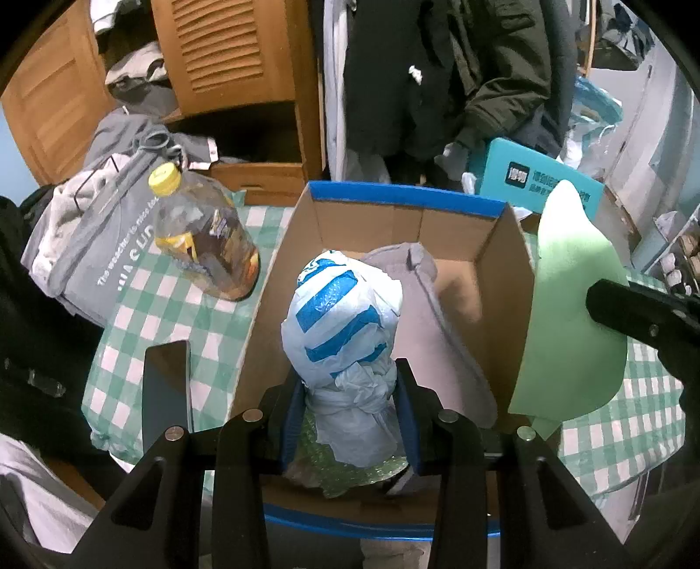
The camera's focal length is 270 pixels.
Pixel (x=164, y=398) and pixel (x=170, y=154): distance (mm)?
~755 millimeters
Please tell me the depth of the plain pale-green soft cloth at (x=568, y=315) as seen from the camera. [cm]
Roughly 9.5 centimeters from the viewpoint.
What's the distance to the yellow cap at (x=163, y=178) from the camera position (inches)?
Close to 6.9 inches.
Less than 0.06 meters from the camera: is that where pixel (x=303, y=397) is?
No.
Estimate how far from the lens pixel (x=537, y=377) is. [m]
Close to 0.110 meters.
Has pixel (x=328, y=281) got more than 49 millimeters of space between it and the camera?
Yes.
